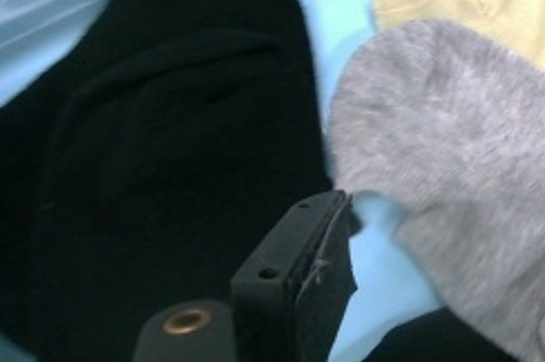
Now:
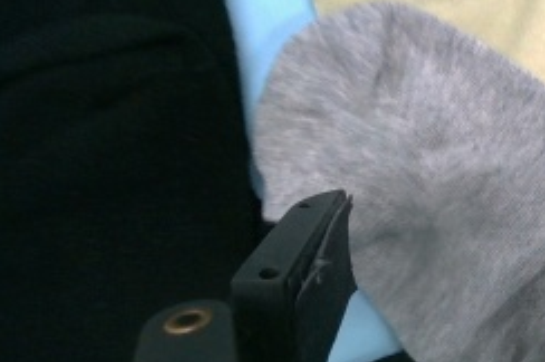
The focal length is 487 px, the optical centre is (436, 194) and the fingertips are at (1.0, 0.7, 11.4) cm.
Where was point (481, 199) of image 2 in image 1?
[512, 178]
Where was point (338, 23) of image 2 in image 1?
[397, 35]
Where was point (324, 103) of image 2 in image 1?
[386, 99]
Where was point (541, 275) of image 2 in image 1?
out of view
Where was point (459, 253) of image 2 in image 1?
[493, 223]
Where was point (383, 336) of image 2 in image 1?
[428, 294]
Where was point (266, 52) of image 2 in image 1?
[338, 58]
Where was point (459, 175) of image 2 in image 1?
[494, 158]
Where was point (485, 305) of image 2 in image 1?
[515, 266]
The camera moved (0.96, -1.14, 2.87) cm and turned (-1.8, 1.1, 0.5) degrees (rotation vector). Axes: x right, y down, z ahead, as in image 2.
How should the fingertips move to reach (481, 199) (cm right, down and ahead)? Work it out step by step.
Same point in image 1: (512, 178)
Lens distortion: small
Without the rotation = (512, 178) rotated by (1.8, -1.1, -0.5) degrees = (502, 162)
Parallax in y = 162 − 199 = -37 px
Pixels from centre = 162 − 194 = -32 px
Depth = (focal length × move down − pixels from centre × move ahead) / parallax = (487 × (-1.14) − (-32) × 2.87) / (-37) = (-555.18 − (-91.84)) / (-37) = -463.34 / (-37) = 12.5 cm
Right of the camera = (x − centre x) × depth / focal length = (481 − 436) × 12.5 / 487 = 1.2 cm
Down from the camera = (y − centre y) × depth / focal length = (199 − 194) × 12.5 / 487 = 0.1 cm
From the fingertips = (right, down, depth) − fingertips = (1.2, 0.1, 12.5) − (1.0, 0.7, 11.4) = (0.2, -0.6, 1.1) cm
Is that point where the fingertips would close? maybe
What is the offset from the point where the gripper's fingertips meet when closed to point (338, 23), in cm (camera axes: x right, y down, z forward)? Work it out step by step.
Same point in image 1: (397, 35)
Lens distortion: small
Without the rotation = (397, 35) rotated by (1.8, -1.1, -0.5) degrees = (386, 18)
Parallax in x = 386 − 338 = 48 px
Pixels from centre = 386 − 436 = -50 px
Depth = (focal length × move right − pixels from centre × move ahead) / parallax = (487 × 0.96 − (-50) × 2.87) / 48 = (467.52 − (-143.5)) / 48 = 611.02 / 48 = 12.7 cm
Right of the camera = (x − centre x) × depth / focal length = (338 − 436) × 12.7 / 487 = -2.6 cm
Down from the camera = (y − centre y) × depth / focal length = (23 − 194) × 12.7 / 487 = -4.5 cm
From the fingertips = (right, down, depth) − fingertips = (-2.6, -4.5, 12.7) − (1.0, 0.7, 11.4) = (-3.6, -5.2, 1.3) cm
Is that point where the fingertips would close? no
